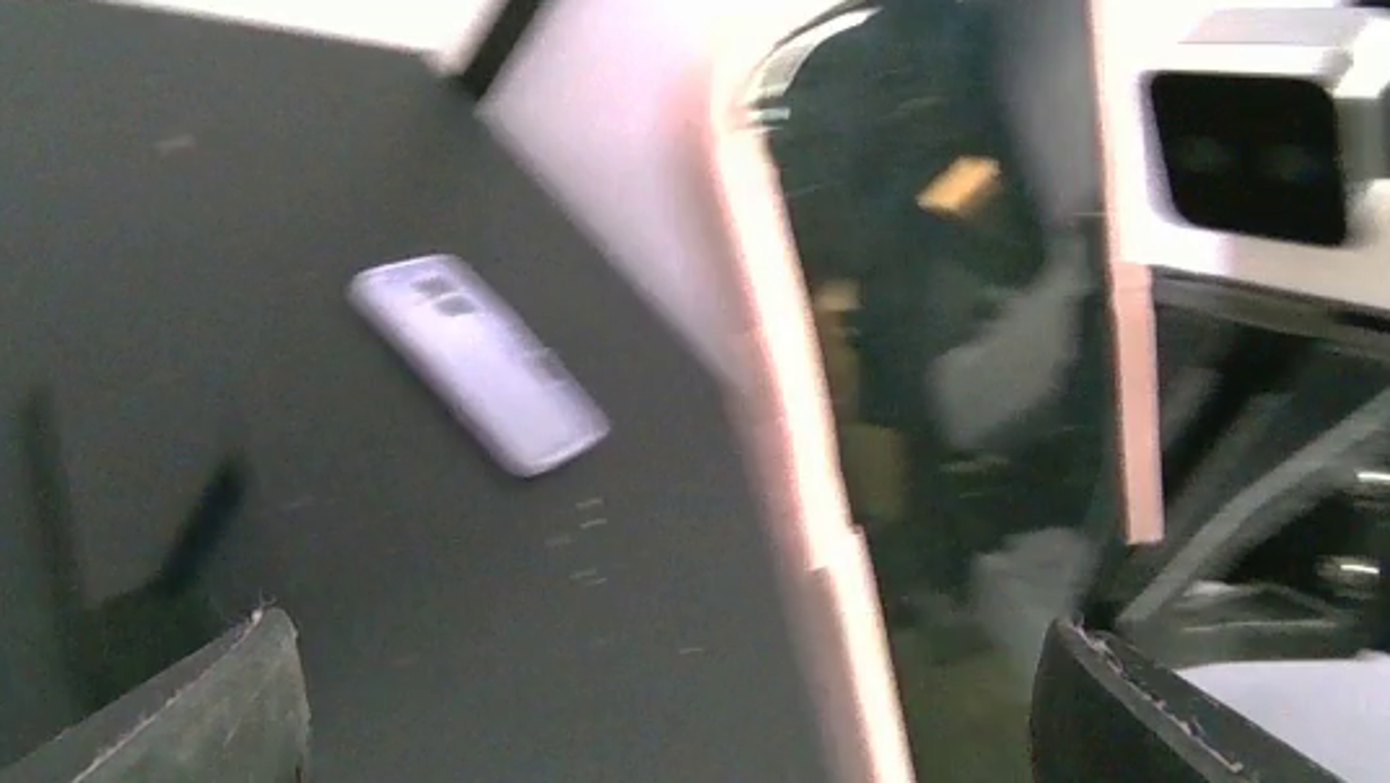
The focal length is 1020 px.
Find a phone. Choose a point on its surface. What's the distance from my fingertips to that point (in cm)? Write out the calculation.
Where the fingertips would meet: pixel (668, 686), depth ≈ 9.6 cm
Phone: pixel (431, 307), depth ≈ 59.0 cm
Ahead = object depth − fingertip depth = 59.0 − 9.6 = 49.4 cm
Right of the fingertips ≈ -13.4 cm
Down from the fingertips ≈ -4.9 cm
Straight-line distance = √(ahead² + right² + down²) = √(49.4² + (-13.4)² + (-4.9)²) = 51.4 cm
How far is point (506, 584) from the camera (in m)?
0.471
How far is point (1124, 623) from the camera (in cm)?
17.6
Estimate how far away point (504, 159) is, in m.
0.803
